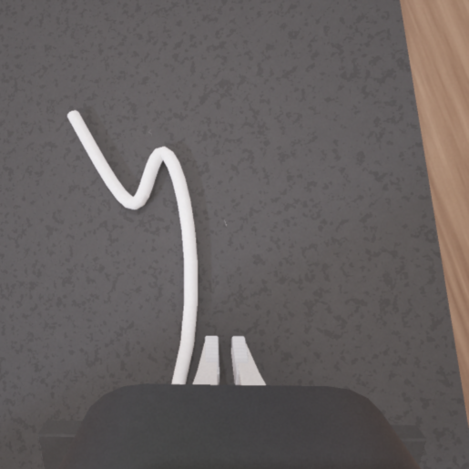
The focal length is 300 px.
Question: I'm teleoperating. How do I nudge the gripper in its own frame to get to point [10, 43]?
[A] left: 0.134 meters, down: 0.160 meters, forward: 0.091 meters [B] left: 0.134 meters, up: 0.160 meters, forward: 0.091 meters [C] right: 0.134 meters, up: 0.160 meters, forward: 0.091 meters [D] right: 0.134 meters, down: 0.160 meters, forward: 0.091 meters
Answer: B

Question: Move the jaws to point at point [370, 56]: how far each way?
[A] right: 0.075 meters, up: 0.139 meters [B] left: 0.075 meters, down: 0.139 meters [C] left: 0.075 meters, up: 0.139 meters [D] right: 0.075 meters, down: 0.139 meters
Answer: A

Question: Checking alignment with point [336, 186]: does the arm go left or right?
[A] right [B] left
Answer: A

Question: What advance is still needed to bring the fingertips level with point [370, 56]?
[A] 0.026 meters [B] 0.045 meters
Answer: B

